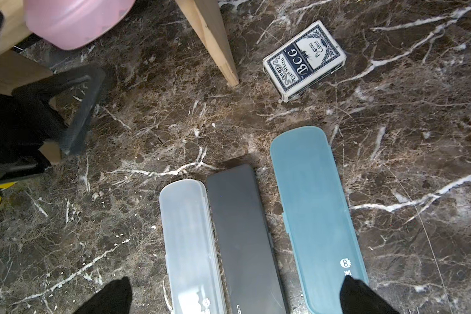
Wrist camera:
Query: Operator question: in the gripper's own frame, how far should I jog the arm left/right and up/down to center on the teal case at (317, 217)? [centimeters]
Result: 10.3 cm to the right / 8.9 cm down
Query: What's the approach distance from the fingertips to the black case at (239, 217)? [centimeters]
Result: about 17.0 cm
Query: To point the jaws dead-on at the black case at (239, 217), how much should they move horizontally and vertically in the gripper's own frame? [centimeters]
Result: 0.7 cm to the right / 10.3 cm down
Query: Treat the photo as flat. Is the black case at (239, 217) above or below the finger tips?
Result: above
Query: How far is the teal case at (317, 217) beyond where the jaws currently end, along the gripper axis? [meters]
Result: about 0.154 m
